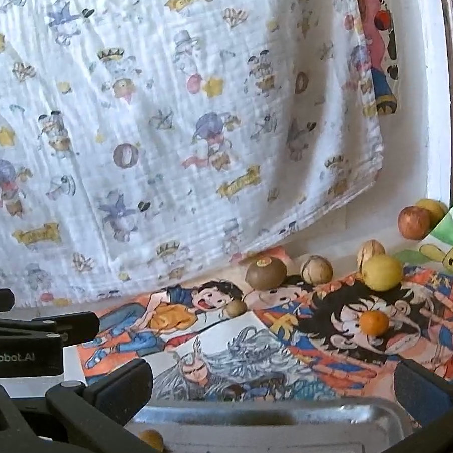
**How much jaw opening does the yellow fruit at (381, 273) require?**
about 6.2cm

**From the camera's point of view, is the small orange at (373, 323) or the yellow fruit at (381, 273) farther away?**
the yellow fruit

